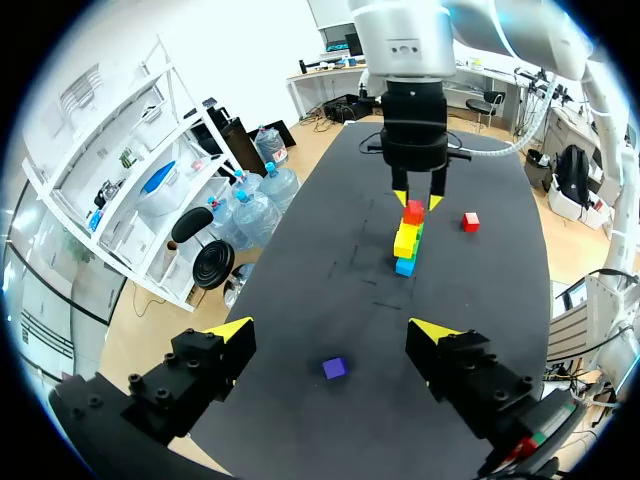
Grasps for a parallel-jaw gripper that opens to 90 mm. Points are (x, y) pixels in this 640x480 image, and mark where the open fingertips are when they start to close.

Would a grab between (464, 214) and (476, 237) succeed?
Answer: Yes

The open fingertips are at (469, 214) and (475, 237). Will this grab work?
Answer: Yes

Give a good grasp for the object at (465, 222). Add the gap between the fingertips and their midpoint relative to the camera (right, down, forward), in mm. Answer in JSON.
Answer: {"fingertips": [[465, 212], [472, 239]], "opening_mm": 74, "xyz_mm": [304, -42, 386]}

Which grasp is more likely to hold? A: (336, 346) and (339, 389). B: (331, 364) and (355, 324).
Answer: A

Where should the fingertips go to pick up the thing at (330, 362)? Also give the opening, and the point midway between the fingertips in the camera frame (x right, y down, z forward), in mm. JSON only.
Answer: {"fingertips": [[322, 372], [352, 363]], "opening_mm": 54, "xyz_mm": [13, 206, 308]}

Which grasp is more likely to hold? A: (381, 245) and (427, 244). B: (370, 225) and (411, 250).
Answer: A

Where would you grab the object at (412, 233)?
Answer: [[383, 188], [428, 212]]

